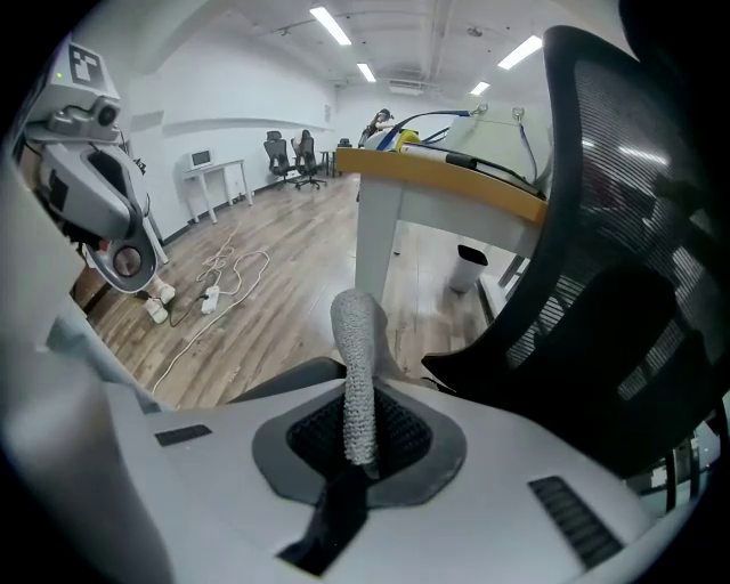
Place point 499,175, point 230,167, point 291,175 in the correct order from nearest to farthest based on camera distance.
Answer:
point 499,175 < point 230,167 < point 291,175

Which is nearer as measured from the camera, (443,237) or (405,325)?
(405,325)

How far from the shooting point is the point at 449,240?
179.7cm

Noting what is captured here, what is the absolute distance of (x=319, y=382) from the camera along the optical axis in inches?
4.50

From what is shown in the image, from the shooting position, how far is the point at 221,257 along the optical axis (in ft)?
4.134

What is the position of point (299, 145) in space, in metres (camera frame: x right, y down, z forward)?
(-1.259, -2.780, 2.482)

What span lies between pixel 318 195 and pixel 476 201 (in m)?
3.282

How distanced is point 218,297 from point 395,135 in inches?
50.91

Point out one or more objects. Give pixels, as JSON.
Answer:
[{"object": "grey cloth", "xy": [357, 378]}]

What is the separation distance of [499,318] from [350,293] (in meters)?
0.148

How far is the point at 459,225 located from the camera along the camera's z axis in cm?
17.8

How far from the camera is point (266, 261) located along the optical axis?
1258 mm

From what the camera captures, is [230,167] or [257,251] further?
[230,167]

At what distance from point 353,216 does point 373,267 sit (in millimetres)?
2095

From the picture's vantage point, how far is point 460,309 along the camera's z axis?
1.048m

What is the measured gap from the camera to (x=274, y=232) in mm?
1646

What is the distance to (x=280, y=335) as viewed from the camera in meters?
0.817

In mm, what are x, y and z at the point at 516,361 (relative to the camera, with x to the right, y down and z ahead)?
(161, 72, 145)
